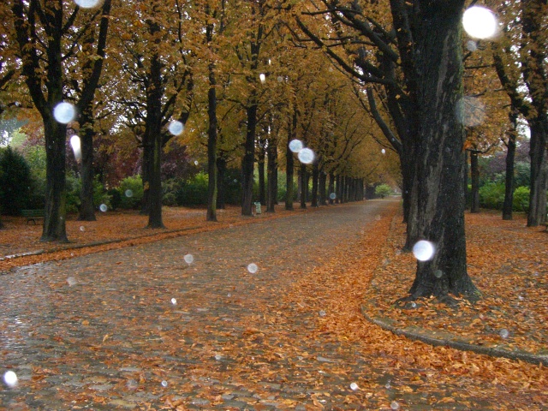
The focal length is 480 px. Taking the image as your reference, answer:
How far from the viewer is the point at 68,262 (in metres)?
11.7

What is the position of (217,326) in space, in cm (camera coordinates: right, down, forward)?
(-75, 162, 639)

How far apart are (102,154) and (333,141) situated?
796 inches

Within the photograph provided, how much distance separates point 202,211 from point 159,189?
54.9 feet

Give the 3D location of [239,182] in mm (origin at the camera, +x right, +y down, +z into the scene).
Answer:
(-3295, -2156, 45469)

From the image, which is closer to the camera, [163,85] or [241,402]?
[241,402]

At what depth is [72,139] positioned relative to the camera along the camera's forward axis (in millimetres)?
32531

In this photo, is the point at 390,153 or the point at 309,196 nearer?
the point at 390,153

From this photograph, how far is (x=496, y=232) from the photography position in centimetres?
1850

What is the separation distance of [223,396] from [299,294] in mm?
4443

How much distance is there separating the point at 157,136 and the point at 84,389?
16901 mm

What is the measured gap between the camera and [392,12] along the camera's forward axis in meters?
9.96

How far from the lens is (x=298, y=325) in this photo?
661 cm

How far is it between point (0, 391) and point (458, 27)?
710 centimetres

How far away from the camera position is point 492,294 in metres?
7.74

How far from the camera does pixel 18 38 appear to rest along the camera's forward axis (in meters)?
14.2

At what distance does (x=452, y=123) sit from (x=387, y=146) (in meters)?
24.9

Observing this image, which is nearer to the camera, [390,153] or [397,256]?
[397,256]

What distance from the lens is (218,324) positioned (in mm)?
6477

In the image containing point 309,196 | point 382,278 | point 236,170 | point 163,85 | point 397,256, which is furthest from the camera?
point 309,196

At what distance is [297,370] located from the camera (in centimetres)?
489

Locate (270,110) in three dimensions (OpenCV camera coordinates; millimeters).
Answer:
(-242, -5938, 30031)

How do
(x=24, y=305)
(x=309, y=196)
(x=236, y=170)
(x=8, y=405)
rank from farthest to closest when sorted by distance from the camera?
1. (x=309, y=196)
2. (x=236, y=170)
3. (x=24, y=305)
4. (x=8, y=405)
